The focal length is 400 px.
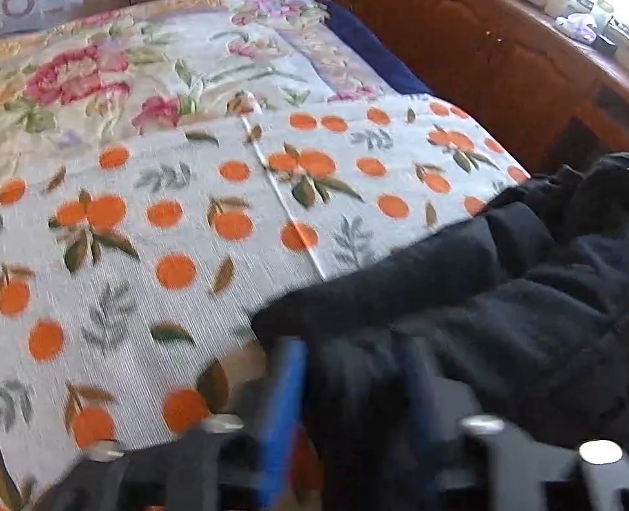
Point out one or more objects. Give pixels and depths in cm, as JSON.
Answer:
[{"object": "orange-print cloth", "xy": [118, 233], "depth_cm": 19.0}, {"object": "black fleece garment", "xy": [531, 323], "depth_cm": 13.0}, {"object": "wooden cabinet", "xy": [492, 26], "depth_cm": 108.9}]

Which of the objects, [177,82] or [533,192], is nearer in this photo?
[533,192]

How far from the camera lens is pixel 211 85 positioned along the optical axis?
741mm

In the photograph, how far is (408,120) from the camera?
30.7 cm

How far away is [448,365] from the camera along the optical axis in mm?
125

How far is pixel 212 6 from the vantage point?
974 millimetres

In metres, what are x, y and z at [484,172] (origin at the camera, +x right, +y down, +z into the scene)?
(0.134, -0.066, 0.287)

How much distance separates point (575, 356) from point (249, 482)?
120mm

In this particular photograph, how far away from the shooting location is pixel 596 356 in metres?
0.118

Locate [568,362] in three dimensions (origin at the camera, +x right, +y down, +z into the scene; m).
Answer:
(0.091, 0.040, 0.118)

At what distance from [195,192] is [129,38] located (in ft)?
2.907

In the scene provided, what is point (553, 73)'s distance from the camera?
3.171ft

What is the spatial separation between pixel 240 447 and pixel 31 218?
19.2 cm

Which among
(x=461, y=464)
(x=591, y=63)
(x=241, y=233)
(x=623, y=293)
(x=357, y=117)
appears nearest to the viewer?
(x=461, y=464)

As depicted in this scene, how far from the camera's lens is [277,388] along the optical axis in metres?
0.093

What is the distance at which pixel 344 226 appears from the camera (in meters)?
0.223

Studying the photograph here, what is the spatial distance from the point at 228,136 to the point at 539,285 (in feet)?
0.675

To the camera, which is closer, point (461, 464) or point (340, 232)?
point (461, 464)
